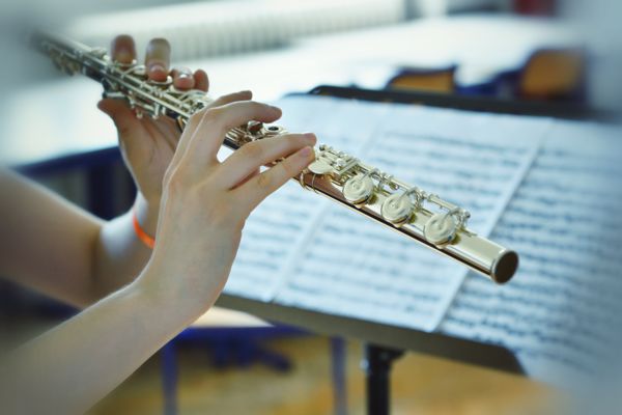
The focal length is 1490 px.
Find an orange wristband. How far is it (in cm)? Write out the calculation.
Position in the image: (141, 231)
Edges: (132, 212), (151, 248)
Apparent size = √((151 − 132)² + (248 − 212)²) = 41 px
Real size ≈ 4.3 cm
Depth = focal length × real size / apparent size = 1490 × 4.3 / 41 = 156.3 cm
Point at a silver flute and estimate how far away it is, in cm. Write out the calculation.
Position in the image: (316, 178)
Edges: (34, 37), (515, 266)
Apparent size = √((515 − 34)² + (266 − 37)²) = 533 px
Real size ≈ 47.0 cm
Depth = focal length × real size / apparent size = 1490 × 47.0 / 533 = 131.4 cm
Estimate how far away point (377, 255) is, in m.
1.630
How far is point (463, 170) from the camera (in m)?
1.641
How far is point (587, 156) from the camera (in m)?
1.603
